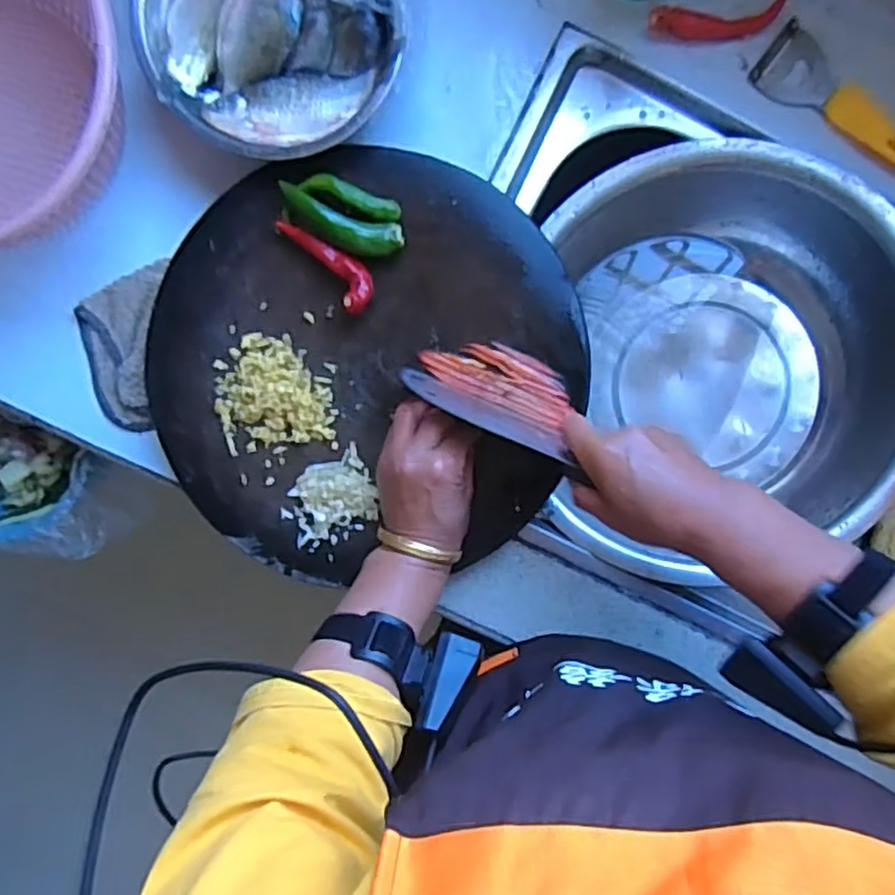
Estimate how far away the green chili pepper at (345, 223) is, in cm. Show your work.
Endpoints: (279, 189), (404, 242)
Real span ≈ 10.1 cm
Span in the image = √((404 − 279)² + (242 − 189)²) = 136 px
Focal length ≈ 680 px
Distance from the camera = focal length × real span / span in the image = 680 × 10.1 / 136 = 50.5 cm
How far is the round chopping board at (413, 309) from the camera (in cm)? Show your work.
Endpoints: (145, 365), (588, 365)
Real span ≈ 34.0 cm
Span in the image = 588 − 145 = 443 px
Distance from the camera = focal length × real span / span in the image = 680 × 34.0 / 443 = 52.2 cm
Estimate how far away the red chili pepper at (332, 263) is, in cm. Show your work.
Endpoints: (278, 219), (359, 315)
Real span ≈ 9.4 cm
Span in the image = √((359 − 278)² + (315 − 219)²) = 126 px
Distance from the camera = focal length × real span / span in the image = 680 × 9.4 / 126 = 50.7 cm
